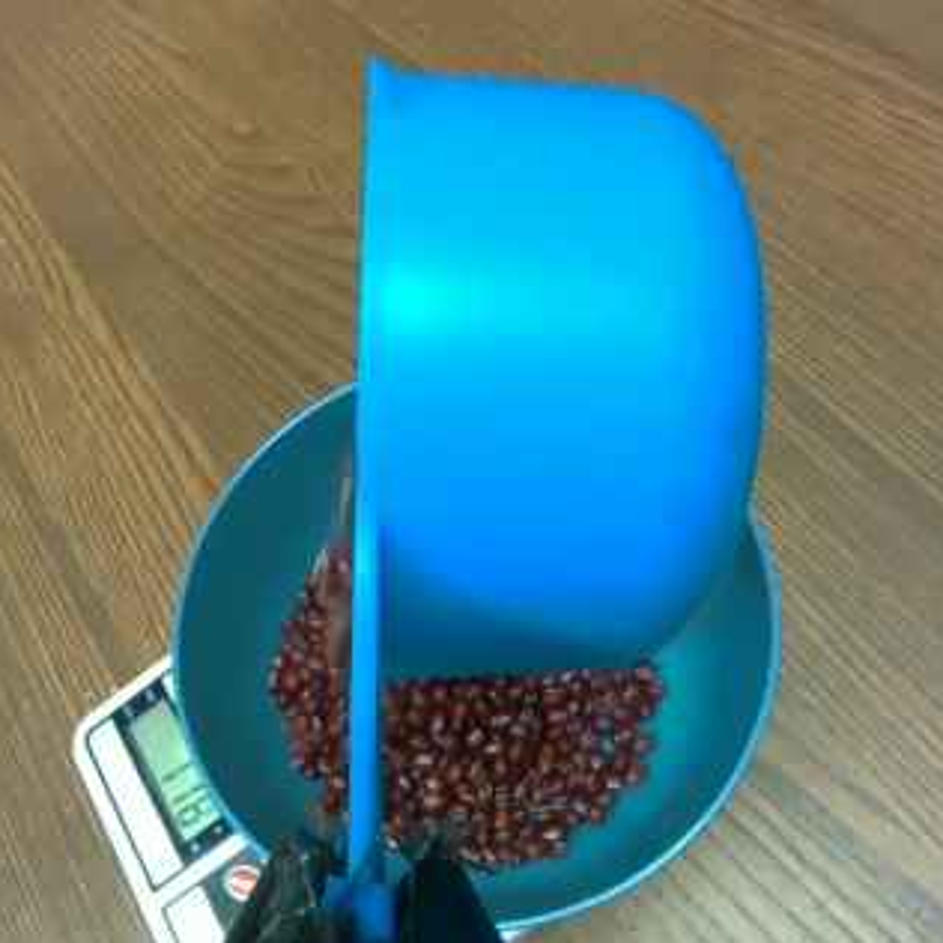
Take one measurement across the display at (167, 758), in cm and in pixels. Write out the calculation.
Real size: about 5.1 cm
Edges: (146, 710), (201, 833)
Size in the image = sqrt((201 - 146)^2 + (833 - 710)^2) = 135 px
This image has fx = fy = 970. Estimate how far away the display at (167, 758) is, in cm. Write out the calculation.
Depth = focal length * real size / size in the image = 970 * 5.1 / 135 = 36.6 cm
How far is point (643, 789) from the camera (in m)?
0.291
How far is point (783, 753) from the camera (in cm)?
33.1
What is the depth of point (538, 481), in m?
0.099
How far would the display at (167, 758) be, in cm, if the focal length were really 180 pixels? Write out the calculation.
Depth = focal length * real size / size in the image = 180 * 5.1 / 135 = 6.8 cm
